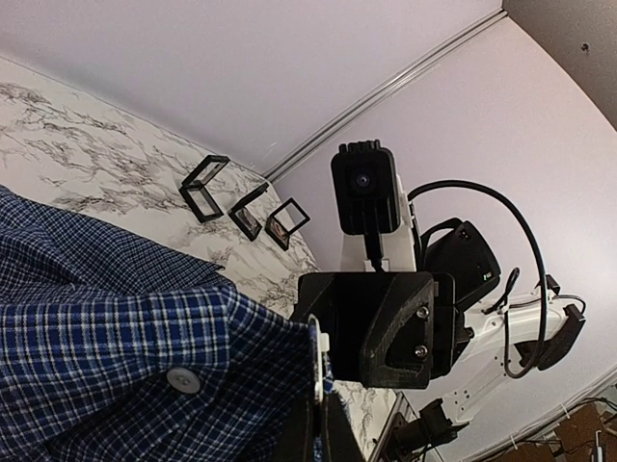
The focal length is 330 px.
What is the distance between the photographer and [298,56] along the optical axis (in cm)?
63.1

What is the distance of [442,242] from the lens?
257mm

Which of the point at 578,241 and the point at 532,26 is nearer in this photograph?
the point at 578,241

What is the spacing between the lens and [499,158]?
747mm

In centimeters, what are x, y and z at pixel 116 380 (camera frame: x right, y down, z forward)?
(-6.3, 4.5, 8.2)

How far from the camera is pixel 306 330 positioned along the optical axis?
0.10 metres

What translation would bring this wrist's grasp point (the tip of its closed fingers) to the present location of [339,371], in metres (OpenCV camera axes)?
(0.014, 0.028, 0.093)

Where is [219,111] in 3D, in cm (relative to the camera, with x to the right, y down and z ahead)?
(-20.8, -27.4, 65.2)

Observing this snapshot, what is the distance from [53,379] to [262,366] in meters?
0.07

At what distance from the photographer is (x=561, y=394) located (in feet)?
2.00

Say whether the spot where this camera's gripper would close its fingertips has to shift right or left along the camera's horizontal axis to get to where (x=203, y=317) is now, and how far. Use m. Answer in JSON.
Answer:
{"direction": "left", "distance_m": 0.034}

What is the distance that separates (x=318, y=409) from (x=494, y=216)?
82.1 centimetres

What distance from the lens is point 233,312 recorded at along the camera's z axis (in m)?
0.10

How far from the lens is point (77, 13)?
30.1 cm

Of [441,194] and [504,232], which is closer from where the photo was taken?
[504,232]

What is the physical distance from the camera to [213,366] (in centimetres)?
9.3

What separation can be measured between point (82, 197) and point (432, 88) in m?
0.89

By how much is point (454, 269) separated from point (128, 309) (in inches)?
9.08

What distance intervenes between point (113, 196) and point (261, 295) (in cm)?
27.8

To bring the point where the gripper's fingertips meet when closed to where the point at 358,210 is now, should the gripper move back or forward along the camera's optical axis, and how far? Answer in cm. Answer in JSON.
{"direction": "forward", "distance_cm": 9.8}

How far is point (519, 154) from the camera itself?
0.73 meters

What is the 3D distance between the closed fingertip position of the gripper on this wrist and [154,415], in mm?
68

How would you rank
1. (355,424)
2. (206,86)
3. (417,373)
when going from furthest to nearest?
1. (206,86)
2. (355,424)
3. (417,373)

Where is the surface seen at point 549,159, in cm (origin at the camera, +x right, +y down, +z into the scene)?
(62.1, -20.6, 69.1)

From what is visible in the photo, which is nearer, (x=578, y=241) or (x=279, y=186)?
(x=578, y=241)

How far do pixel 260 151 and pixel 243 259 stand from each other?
42.2cm

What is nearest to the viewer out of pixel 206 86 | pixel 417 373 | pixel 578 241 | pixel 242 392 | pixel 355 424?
pixel 242 392
